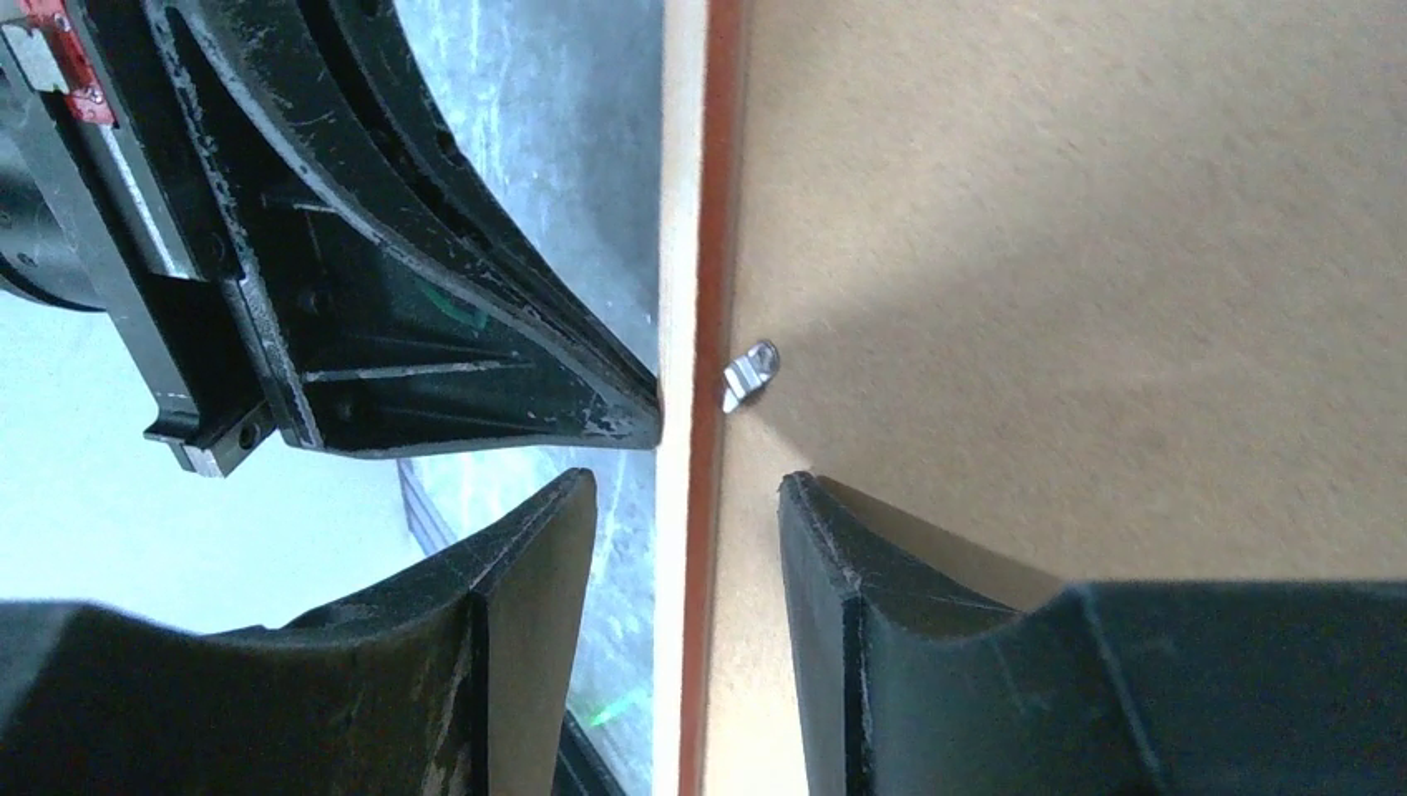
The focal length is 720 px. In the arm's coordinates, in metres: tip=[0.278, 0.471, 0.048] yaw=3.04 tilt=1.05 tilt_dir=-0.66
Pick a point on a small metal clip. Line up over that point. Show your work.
Small metal clip: at (749, 372)
Spot straight below the gripper: (771, 457)
Offset right in the picture ≈ -0.007 m
Offset up in the picture ≈ 0.018 m
Picture right, in the arm's axes = (cos(yaw), sin(yaw)) = (cos(3.04), sin(3.04)) = (-0.995, 0.101)
Picture up, in the arm's axes = (-sin(yaw), cos(yaw)) = (-0.101, -0.995)
Move = offset right * picture right + offset up * picture up = -0.007 * (-0.995, 0.101) + 0.018 * (-0.101, -0.995) = (0.005, -0.019) m
New position = tip + move = (0.278, 0.471) + (0.005, -0.019) = (0.283, 0.452) m
Distance to move = sqrt(0.005^2 + (-0.019)^2) = 0.01965 m
Lined up to begin with (within 0.02 m)? 0.01965 < 0.02, so yes
